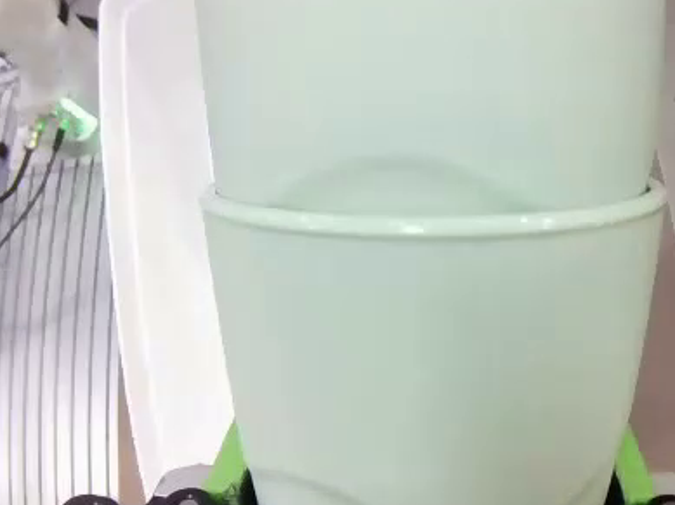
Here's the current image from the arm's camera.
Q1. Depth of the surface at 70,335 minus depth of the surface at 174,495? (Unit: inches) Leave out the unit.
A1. 29.5

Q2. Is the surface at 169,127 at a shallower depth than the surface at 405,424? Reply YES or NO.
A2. NO

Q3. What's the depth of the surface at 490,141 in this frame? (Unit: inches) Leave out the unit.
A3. 2.6

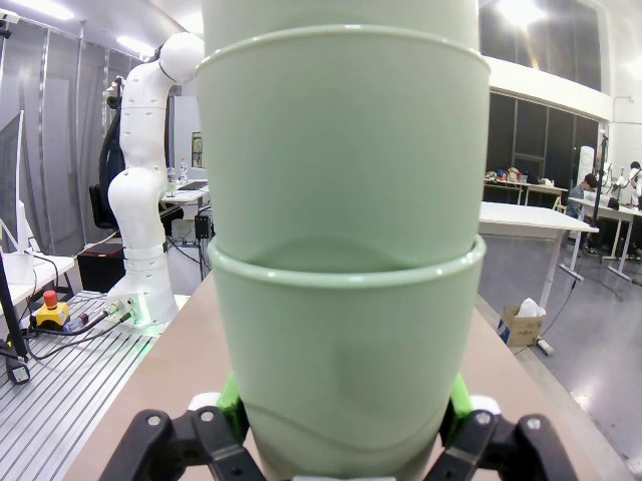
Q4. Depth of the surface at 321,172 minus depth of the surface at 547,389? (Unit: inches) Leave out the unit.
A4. -64.0

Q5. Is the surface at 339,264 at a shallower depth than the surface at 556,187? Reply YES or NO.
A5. YES

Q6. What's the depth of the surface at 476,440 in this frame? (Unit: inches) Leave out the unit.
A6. 3.4

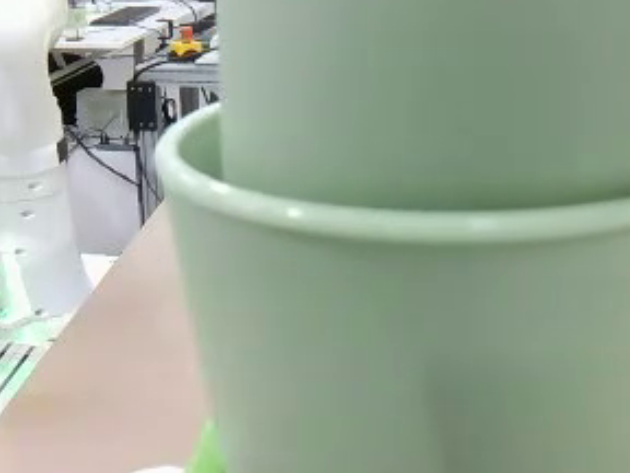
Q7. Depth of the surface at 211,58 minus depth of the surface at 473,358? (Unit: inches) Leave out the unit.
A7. 87.0

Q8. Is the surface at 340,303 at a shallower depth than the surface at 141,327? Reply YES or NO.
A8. YES

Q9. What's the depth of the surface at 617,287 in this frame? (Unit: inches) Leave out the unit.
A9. 2.8

